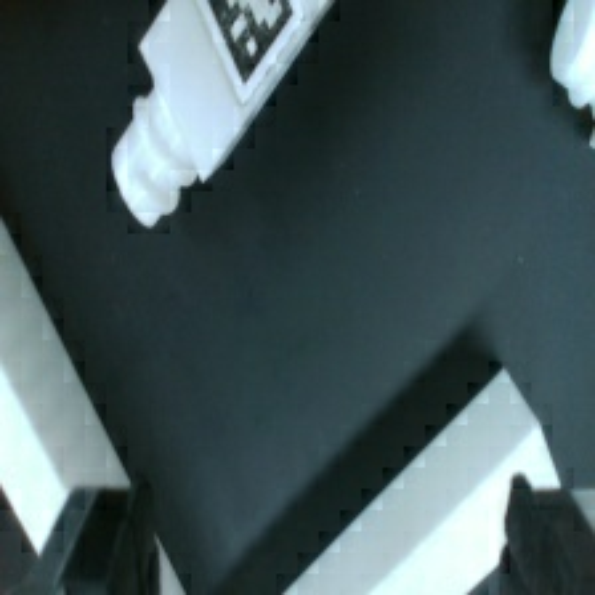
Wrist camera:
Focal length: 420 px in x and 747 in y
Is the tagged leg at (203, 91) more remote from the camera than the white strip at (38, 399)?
No.
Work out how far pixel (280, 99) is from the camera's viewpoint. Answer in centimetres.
About 16.1 cm from the camera.
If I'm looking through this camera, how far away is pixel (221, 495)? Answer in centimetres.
I'd say 18.8 cm.
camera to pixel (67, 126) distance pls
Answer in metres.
It's about 0.165 m away.
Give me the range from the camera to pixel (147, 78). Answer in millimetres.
162 mm.
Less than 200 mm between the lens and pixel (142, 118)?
Yes.
